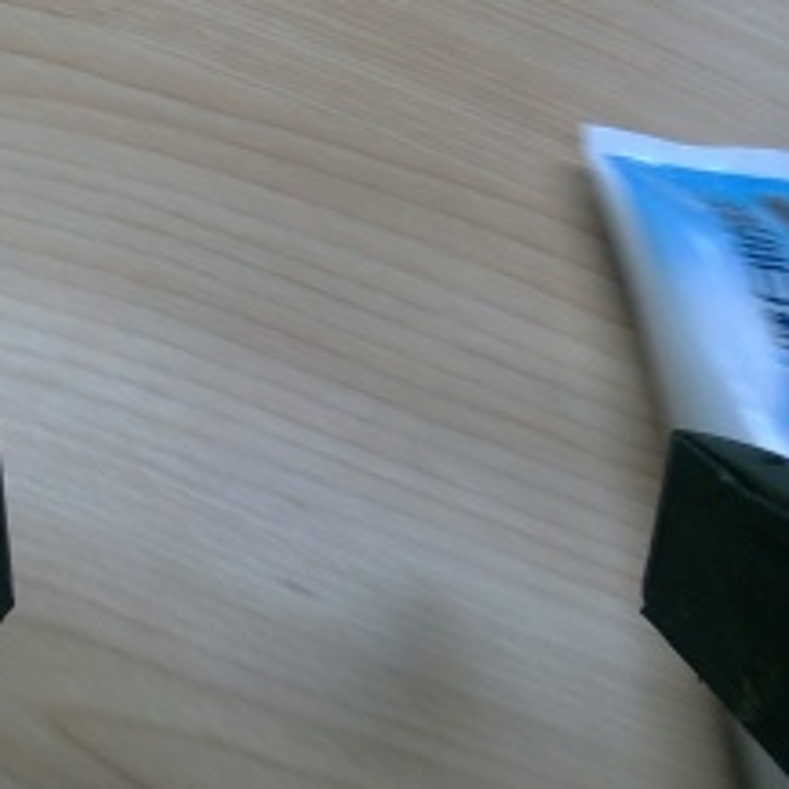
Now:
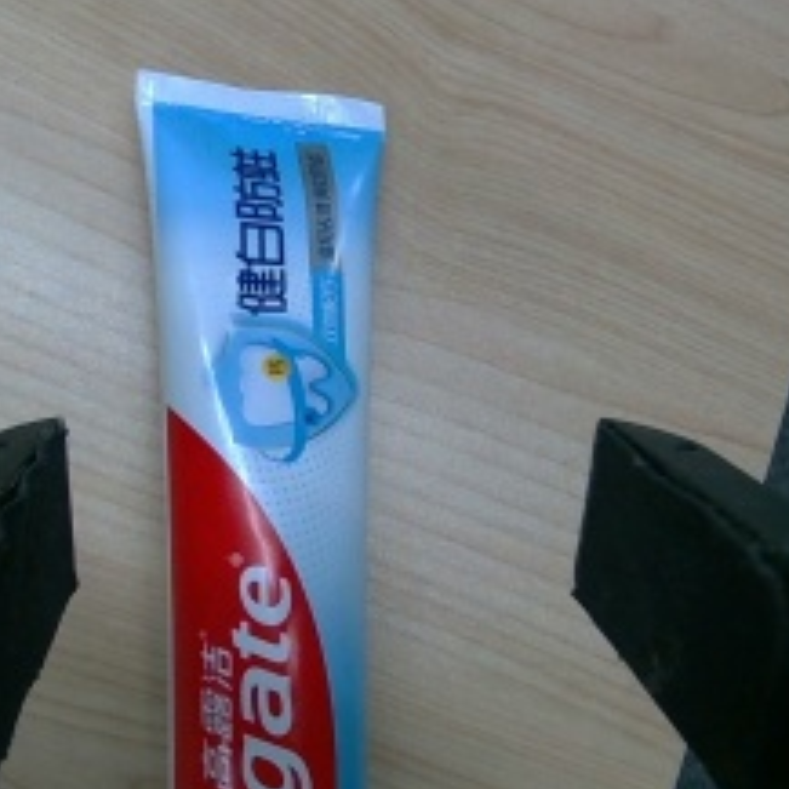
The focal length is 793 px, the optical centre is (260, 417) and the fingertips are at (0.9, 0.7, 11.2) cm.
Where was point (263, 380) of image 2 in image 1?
out of view
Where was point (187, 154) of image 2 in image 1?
[659, 199]
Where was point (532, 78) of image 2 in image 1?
out of view
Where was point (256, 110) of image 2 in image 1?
[705, 163]
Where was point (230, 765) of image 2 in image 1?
out of view
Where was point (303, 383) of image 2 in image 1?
out of view
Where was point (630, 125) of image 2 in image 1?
out of view
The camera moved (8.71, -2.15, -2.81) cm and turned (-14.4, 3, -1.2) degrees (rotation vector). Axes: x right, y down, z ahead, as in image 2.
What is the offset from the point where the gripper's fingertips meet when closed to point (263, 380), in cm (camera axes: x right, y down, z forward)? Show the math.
Same point in image 1: out of view, so can't triangulate
Depth by eye ≈ 15.7 cm
Right of the camera = (x − centre x) × depth ÷ focal length = (263 − 260) × 15.7 ÷ 793 = 0.1 cm
Down from the camera = (y − centre y) × depth ÷ focal length = (380 − 417) × 15.7 ÷ 793 = -0.7 cm
From the fingertips = (right, down, depth) − fingertips = (0.1, -0.7, 15.7) − (0.9, 0.7, 11.2) = (-0.8, -1.4, 4.5) cm
Is that point where the fingertips would close? no
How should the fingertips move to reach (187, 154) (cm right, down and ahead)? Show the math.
Same point in image 1: (659, 199)
Lens distortion: small
Corrected for the turn = (659, 199) rotated by (14.4, -3, 1.2) degrees = (654, -18)
Shift in x = 654 − 187 = 467 px
Pixels from centre = 654 − 260 = 394 px
Depth = (focal length × move right − pixels from centre × move ahead) ÷ shift = (793 × 8.71 − 394 × (-2.81)) ÷ 467 = (6907.03 − (-1107.14)) ÷ 467 = 8014.17 ÷ 467 = 17.2 cm
Right of the camera = (x − centre x) × depth ÷ focal length = (187 − 260) × 17.2 ÷ 793 = -1.6 cm
Down from the camera = (y − centre y) × depth ÷ focal length = (154 − 417) × 17.2 ÷ 793 = -5.7 cm
From the fingertips = (right, down, depth) − fingertips = (-1.6, -5.7, 17.2) − (0.9, 0.7, 11.2) = (-2.5, -6.4, 6.0) cm
Is that point where the fingertips would close? no
